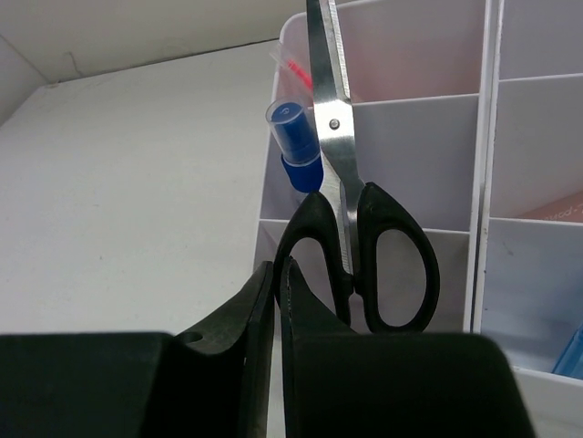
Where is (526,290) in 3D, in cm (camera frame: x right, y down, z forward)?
(10.7, 3.2, 16.4)

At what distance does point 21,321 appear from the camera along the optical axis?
1.065ft

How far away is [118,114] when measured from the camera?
0.502 m

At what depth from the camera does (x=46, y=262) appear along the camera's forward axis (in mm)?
363

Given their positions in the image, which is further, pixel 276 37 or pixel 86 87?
pixel 86 87

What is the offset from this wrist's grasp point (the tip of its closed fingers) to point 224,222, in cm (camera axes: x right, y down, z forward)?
(-5.4, -1.9, 16.0)

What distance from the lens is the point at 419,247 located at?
141 millimetres

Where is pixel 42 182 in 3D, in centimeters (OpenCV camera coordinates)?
(-32.7, -5.1, 46.4)

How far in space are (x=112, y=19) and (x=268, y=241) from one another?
0.573 m

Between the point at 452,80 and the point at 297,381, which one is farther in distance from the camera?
the point at 452,80

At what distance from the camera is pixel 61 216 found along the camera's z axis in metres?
0.401

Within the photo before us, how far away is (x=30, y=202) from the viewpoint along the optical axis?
0.445 metres

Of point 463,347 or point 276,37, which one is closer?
point 463,347

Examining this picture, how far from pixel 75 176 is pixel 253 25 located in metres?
0.310

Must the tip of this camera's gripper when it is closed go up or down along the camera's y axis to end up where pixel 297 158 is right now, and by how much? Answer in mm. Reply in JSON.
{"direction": "up", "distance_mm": 46}

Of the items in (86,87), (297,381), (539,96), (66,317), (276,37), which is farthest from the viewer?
(86,87)

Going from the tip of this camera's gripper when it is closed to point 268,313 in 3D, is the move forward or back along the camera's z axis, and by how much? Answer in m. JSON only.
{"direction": "back", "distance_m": 0.056}

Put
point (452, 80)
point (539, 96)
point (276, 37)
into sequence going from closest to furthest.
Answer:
point (539, 96) < point (452, 80) < point (276, 37)

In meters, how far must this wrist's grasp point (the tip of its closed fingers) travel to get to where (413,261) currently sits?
0.058

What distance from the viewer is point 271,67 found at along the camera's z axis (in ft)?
1.411

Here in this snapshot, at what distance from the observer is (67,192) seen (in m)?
0.429

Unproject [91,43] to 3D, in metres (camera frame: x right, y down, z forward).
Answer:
(-0.350, -0.308, 0.616)

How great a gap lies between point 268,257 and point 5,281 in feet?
1.132

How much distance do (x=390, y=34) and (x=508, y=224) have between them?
106 mm

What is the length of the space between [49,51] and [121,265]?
1.897 feet

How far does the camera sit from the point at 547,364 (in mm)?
175

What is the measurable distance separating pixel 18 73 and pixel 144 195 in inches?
22.36
